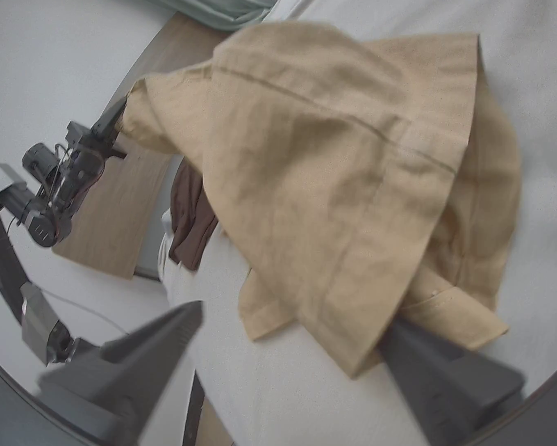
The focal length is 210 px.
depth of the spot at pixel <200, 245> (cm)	39.8
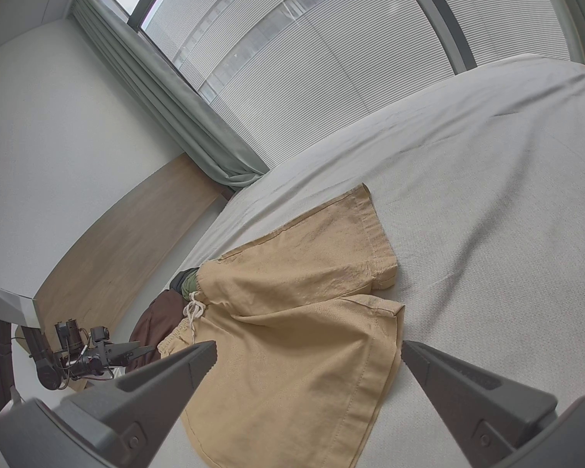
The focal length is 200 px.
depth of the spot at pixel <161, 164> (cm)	113.2
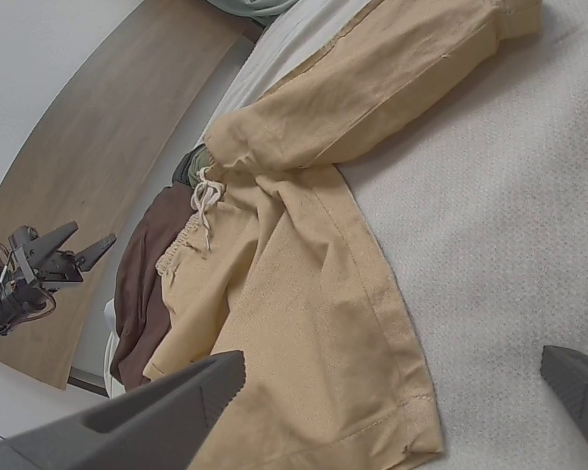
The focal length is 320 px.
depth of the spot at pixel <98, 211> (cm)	93.8
